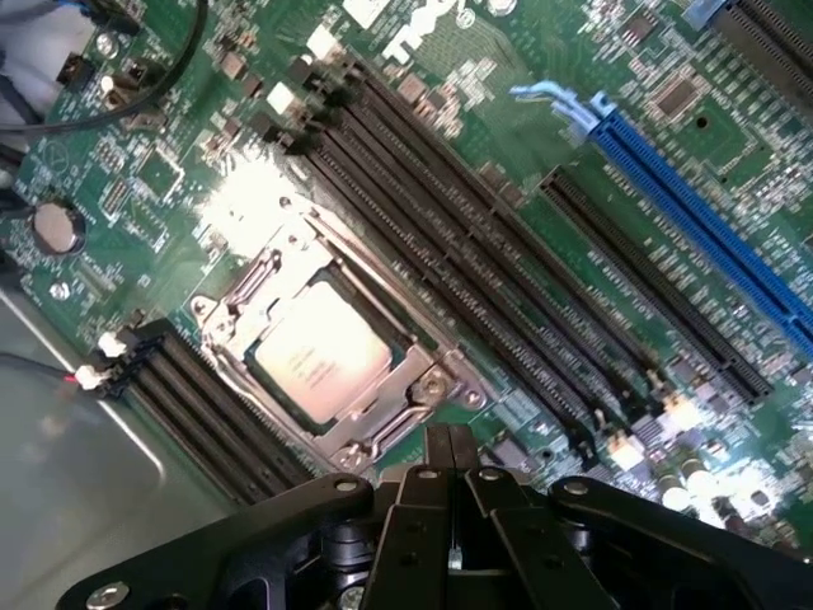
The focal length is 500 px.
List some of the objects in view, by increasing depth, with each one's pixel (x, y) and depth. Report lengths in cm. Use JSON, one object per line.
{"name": "black memory slot", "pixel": [753, 28], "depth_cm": 12.3}
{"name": "blue expansion slot", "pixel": [643, 165], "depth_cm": 13.7}
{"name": "black expansion slot", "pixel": [637, 268], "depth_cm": 14.2}
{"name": "black memory slot", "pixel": [488, 219], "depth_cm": 15.5}
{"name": "black expansion slot", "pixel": [384, 123], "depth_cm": 15.8}
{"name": "black memory slot", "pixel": [405, 192], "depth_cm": 16.2}
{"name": "black memory slot", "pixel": [341, 177], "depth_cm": 16.8}
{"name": "green motherboard", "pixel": [175, 212], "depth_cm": 18.9}
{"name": "black expansion slot", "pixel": [178, 389], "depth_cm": 20.3}

